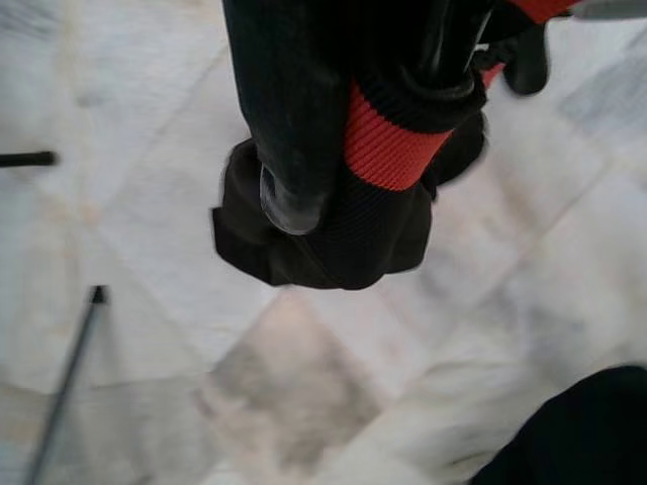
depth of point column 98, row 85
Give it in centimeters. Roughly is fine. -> 62 centimeters
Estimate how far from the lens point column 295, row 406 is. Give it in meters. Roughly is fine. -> 0.76 meters
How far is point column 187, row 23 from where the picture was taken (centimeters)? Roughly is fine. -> 59 centimeters
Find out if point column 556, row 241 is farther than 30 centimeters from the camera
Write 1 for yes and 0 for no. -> 1
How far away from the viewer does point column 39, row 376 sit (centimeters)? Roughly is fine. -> 80 centimeters
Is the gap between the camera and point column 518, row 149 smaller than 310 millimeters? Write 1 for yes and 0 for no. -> 0
